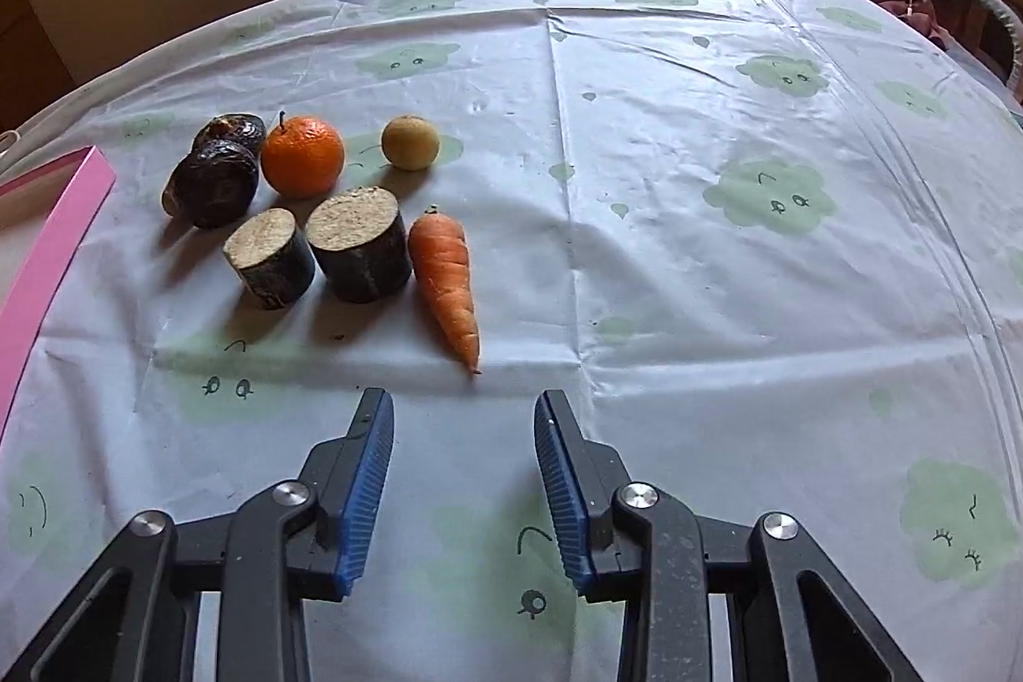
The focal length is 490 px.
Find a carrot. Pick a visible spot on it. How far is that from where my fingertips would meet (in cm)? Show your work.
Where the fingertips would meet: pixel (465, 408), depth ≈ 12.9 cm
Carrot: pixel (446, 276), depth ≈ 15.8 cm
Ahead = object depth - fingertip depth = 15.8 - 12.9 = 2.9 cm
Right of the fingertips ≈ -0.6 cm
Down from the fingertips ≈ -3.6 cm
Total distance = √(ahead² + right² + down²) = √(2.9² + (-0.6)² + (-3.6)²) = 4.7 cm
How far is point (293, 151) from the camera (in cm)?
19.6
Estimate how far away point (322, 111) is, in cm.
26.4
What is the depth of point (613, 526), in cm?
7.3
